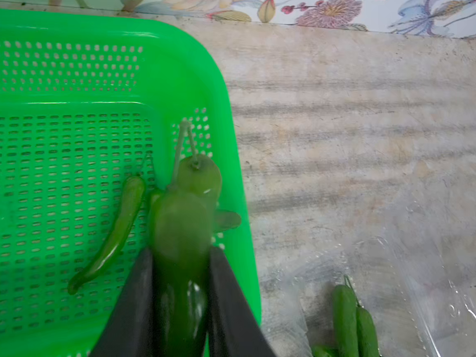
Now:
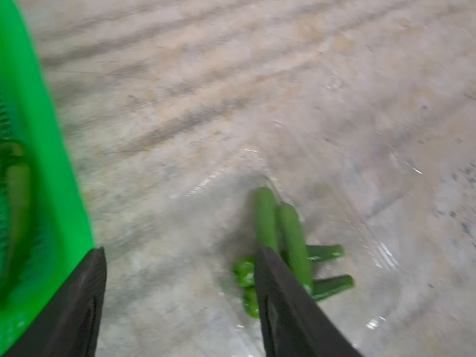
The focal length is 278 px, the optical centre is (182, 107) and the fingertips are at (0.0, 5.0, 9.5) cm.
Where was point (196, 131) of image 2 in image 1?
[294, 212]
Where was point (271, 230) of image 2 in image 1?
[353, 328]
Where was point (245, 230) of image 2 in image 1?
[321, 318]
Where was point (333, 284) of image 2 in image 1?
out of view
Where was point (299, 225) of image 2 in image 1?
[374, 332]
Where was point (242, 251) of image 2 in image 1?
[315, 338]
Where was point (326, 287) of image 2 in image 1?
out of view
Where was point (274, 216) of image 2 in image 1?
[356, 316]
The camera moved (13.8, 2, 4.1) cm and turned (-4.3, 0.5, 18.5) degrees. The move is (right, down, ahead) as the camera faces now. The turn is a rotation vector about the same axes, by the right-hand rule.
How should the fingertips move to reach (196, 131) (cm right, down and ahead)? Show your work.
Same point in image 1: (294, 212)
Lens distortion: small
Without the rotation = (294, 212) rotated by (4.3, -0.5, -18.5) degrees = (313, 150)
Parallax in x = 313 - 196 = 117 px
Pixels from centre = 313 - 182 = 131 px
Depth = (focal length × move right - pixels from centre × move ahead) / parallax = (278 × 13.8 - 131 × 4.1) / 117 = (3836.4 - 537.1) / 117 = 3299.3 / 117 = 28.2 cm
Right of the camera = (x - centre x) × depth / focal length = (196 - 182) × 28.2 / 278 = 1.4 cm
Down from the camera = (y - centre y) × depth / focal length = (131 - 107) × 28.2 / 278 = 2.4 cm
Offset = (right, down, depth) - fingertips = (1.4, 2.4, 28.2) - (0.0, 5.0, 9.5) = (1.4, -2.6, 18.7) cm
Between the fingers? no
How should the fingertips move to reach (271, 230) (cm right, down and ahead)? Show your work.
Same point in image 1: (353, 328)
Lens distortion: small
Without the rotation = (353, 328) rotated by (4.3, -0.5, -18.5) degrees = (397, 235)
Parallax in x = 397 - 271 = 126 px
Pixels from centre = 397 - 182 = 215 px
Depth = (focal length × move right - pixels from centre × move ahead) / parallax = (278 × 13.8 - 215 × 4.1) / 126 = (3836.4 - 881.5) / 126 = 2954.9 / 126 = 23.5 cm
Right of the camera ≈ 7.5 cm
Down from the camera ≈ 9.7 cm
Offset = (right, down, depth) - fingertips = (7.5, 9.7, 23.5) - (0.0, 5.0, 9.5) = (7.5, 4.7, 14.0) cm
Between the fingers? no
